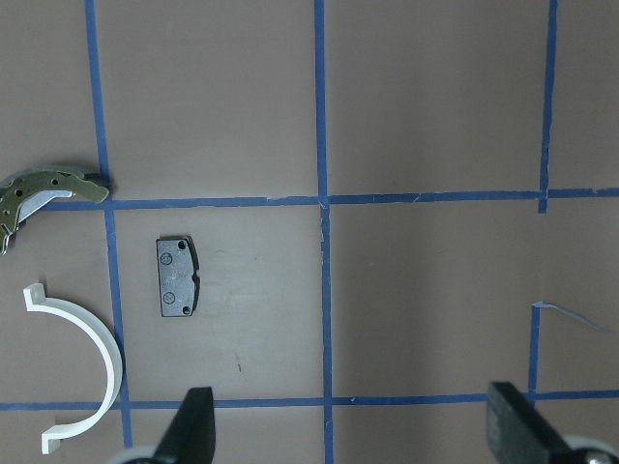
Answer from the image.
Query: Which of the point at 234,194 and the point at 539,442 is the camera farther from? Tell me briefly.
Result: Probably the point at 234,194.
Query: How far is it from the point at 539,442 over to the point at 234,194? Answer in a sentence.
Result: The distance is about 416 mm.
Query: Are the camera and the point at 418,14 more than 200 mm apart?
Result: Yes
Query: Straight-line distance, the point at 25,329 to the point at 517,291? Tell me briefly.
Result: Best guess: 566 mm.
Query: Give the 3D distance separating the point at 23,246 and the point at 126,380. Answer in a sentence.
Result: It comes to 191 mm.
